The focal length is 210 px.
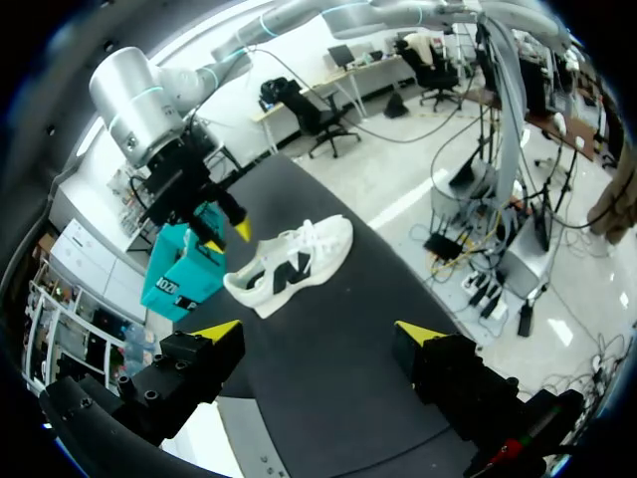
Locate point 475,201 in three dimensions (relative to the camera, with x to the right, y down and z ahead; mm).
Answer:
(771, -211, 816)

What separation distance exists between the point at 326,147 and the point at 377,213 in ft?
4.729

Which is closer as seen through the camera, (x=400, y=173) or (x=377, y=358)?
(x=377, y=358)

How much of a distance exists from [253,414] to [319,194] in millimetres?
590

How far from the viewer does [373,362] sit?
294 mm

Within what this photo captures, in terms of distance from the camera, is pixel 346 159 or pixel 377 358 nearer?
pixel 377 358

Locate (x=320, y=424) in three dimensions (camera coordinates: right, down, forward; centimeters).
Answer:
(0.3, 30.2, 25.7)

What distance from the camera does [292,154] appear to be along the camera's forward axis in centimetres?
282.4

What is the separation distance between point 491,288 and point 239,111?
3.434 meters

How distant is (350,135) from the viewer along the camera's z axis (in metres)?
2.425

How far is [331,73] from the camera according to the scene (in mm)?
2586

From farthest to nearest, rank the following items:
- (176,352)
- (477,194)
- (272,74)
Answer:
1. (272,74)
2. (477,194)
3. (176,352)

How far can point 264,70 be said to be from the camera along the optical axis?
2.229 meters

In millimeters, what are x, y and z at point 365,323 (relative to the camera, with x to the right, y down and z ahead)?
(81, 137, 343)

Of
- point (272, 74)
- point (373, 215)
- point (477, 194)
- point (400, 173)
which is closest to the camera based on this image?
point (477, 194)

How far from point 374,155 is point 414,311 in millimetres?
1982

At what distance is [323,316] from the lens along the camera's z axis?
1.263ft

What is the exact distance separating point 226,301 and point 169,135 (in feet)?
1.484

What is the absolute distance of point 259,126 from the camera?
2783 millimetres

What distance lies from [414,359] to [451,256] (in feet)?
3.511

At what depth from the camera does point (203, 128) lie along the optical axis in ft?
7.034

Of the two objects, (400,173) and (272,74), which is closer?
(400,173)

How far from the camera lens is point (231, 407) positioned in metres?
0.260
